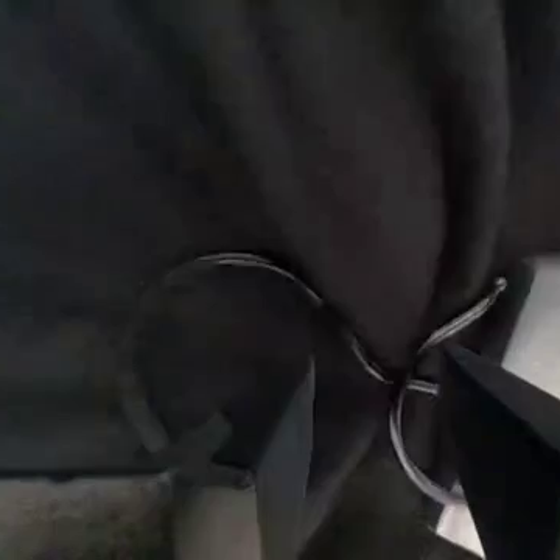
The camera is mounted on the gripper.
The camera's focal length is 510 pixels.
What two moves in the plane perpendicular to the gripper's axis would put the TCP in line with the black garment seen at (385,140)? 0.002 m to the right, then 0.046 m up
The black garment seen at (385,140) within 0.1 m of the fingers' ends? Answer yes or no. Yes
